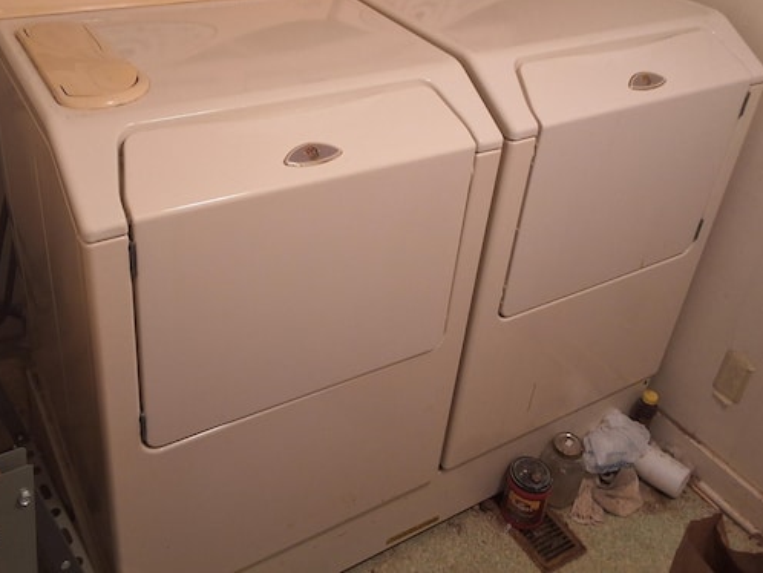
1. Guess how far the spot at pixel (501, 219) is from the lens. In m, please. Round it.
About 2.19 m
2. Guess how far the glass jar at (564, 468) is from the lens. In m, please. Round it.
About 2.69 m
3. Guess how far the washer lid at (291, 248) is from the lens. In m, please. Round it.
About 1.97 m
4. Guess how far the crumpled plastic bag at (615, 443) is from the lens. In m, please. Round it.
About 2.76 m
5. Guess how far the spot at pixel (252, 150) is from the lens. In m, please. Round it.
About 1.93 m
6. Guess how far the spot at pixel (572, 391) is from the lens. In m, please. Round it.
About 2.64 m
